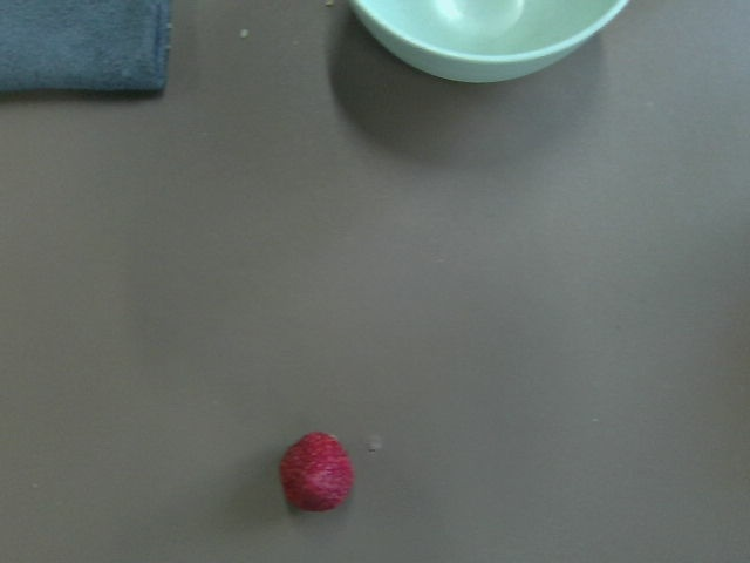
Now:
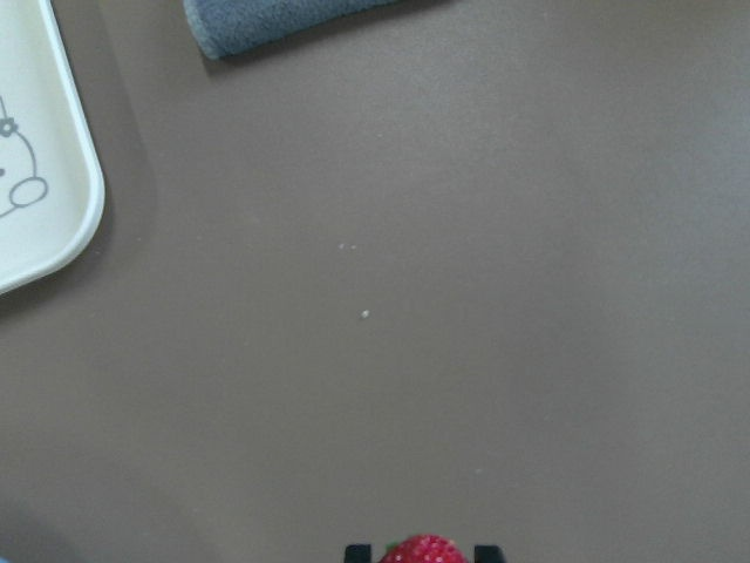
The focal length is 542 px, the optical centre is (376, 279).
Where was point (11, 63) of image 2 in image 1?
out of view
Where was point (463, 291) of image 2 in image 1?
[67, 339]
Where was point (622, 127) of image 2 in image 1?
[229, 240]
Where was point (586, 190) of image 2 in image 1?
[186, 283]
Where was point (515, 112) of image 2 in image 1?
[153, 205]
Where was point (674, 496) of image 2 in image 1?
[171, 539]
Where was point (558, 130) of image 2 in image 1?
[181, 229]
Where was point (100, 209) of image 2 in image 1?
out of view
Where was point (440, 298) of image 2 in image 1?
[48, 340]
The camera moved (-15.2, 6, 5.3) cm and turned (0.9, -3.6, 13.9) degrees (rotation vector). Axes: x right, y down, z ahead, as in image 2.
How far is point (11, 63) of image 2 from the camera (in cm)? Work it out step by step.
Same point in image 1: out of view, so can't triangulate
Depth ≈ 24.7 cm
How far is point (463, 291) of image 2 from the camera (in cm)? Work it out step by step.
Same point in image 1: (67, 339)
Lens distortion: small
With the camera's turn undone = (67, 339) rotated by (-0.9, 3.6, -13.9) degrees = (133, 412)
Parallax in x = 133 - 463 = -330 px
Pixels from centre = 133 - 376 = -243 px
Depth = (focal length × move right - pixels from centre × move ahead) / parallax = (542 × (-15.2) - (-243) × 5.3) / (-330) = (-8238.4 - (-1287.9)) / (-330) = -6950.5 / (-330) = 21.1 cm
